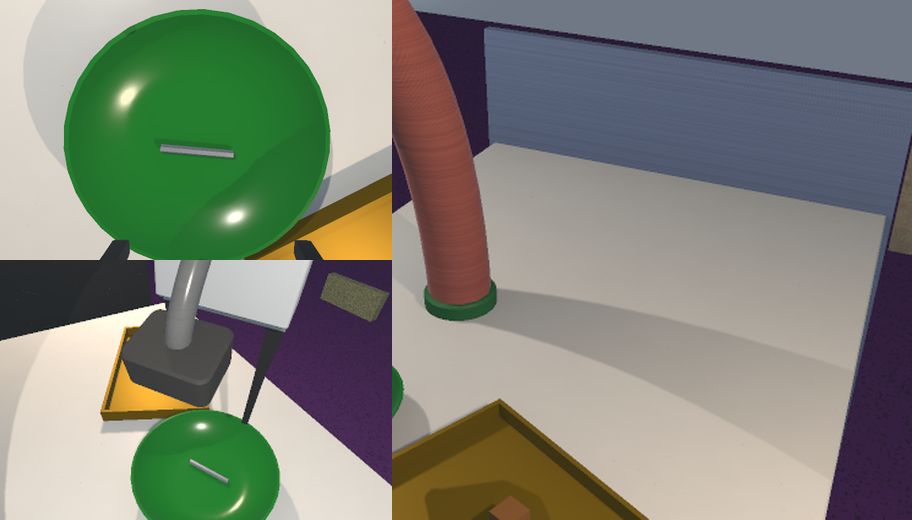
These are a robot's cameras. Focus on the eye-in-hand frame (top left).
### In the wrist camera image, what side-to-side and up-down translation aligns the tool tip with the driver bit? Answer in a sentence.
Move 11 mm to the left and 12 mm up to align with the driver bit.

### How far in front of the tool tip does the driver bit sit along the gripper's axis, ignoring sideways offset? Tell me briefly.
Roughly 101 mm ahead of the tips.

